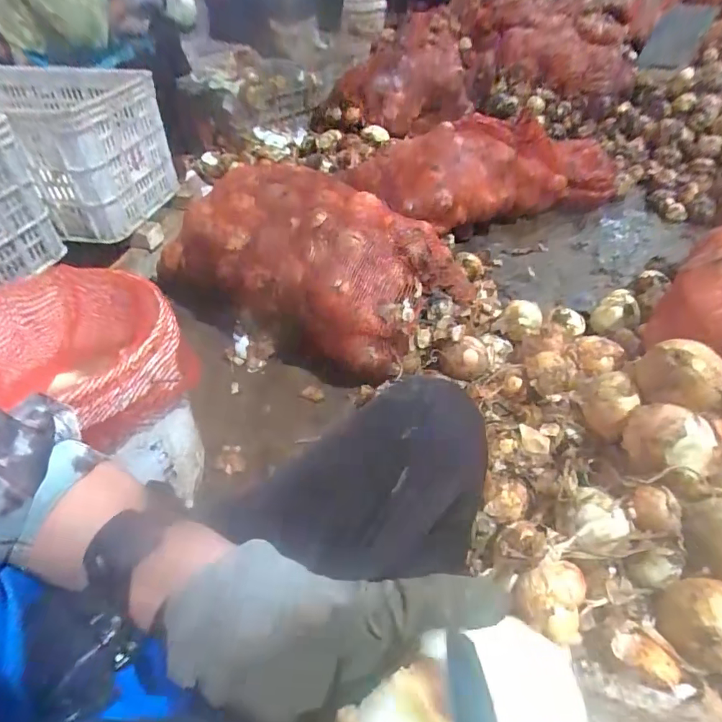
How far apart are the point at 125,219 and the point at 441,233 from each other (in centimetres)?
79.2

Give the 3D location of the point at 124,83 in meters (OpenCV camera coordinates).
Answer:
(-0.531, -0.623, 1.072)

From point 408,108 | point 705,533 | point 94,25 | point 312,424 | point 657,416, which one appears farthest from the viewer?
point 408,108

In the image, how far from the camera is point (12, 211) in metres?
0.922

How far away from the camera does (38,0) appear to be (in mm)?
1199

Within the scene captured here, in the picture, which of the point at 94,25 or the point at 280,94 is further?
the point at 280,94

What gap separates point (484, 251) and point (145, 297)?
3.318ft

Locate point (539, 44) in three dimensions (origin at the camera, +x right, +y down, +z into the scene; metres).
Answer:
(0.664, -1.177, 1.774)

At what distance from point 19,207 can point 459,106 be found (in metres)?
1.618

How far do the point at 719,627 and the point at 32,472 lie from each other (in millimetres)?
647

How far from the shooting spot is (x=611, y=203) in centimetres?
146.4

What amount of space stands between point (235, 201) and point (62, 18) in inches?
28.61

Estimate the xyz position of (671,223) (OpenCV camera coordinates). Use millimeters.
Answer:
(939, -416, 1441)

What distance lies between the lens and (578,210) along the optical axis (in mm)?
1451

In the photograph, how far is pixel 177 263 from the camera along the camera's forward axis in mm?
1139

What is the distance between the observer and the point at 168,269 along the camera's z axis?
1156 mm

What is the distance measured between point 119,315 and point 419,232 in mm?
609

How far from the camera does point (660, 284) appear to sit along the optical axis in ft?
3.503

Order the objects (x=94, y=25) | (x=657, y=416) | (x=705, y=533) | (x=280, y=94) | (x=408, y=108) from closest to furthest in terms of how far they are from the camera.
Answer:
(x=705, y=533) < (x=657, y=416) < (x=94, y=25) < (x=280, y=94) < (x=408, y=108)

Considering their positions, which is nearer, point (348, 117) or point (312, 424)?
point (312, 424)

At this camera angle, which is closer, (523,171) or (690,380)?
(690,380)

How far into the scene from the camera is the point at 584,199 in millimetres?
1444

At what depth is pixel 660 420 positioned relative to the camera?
0.627m
